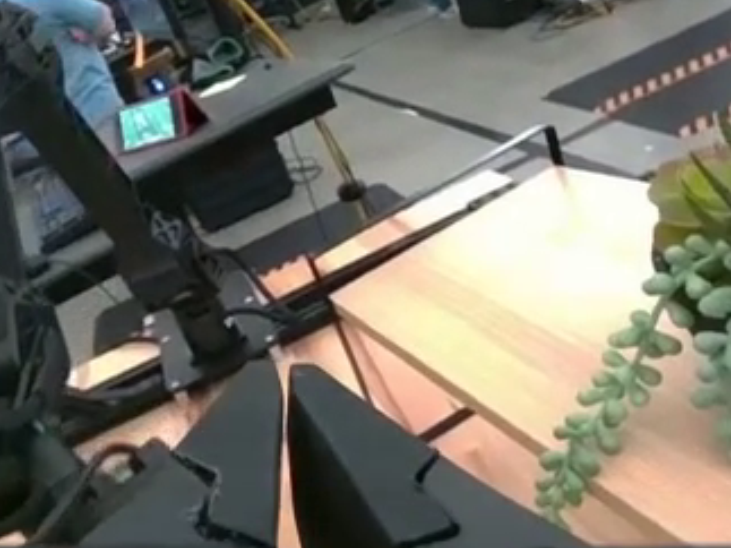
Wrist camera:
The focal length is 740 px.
depth reading for the spot at pixel [383, 75] = 494.7 cm
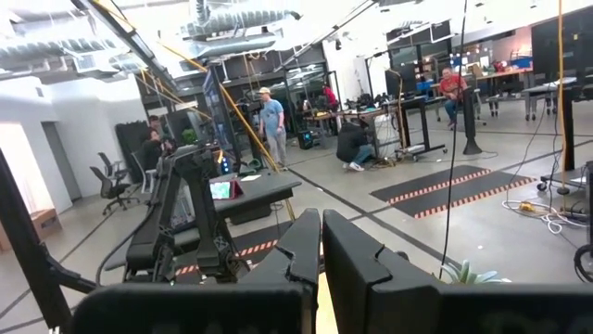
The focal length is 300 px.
depth reading for the spot at pixel [576, 246] = 202.7 cm
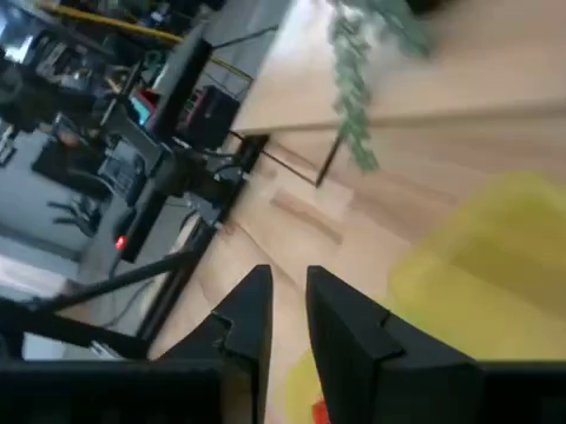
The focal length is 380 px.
depth reading for the spot at pixel [353, 305] = 7.9 cm
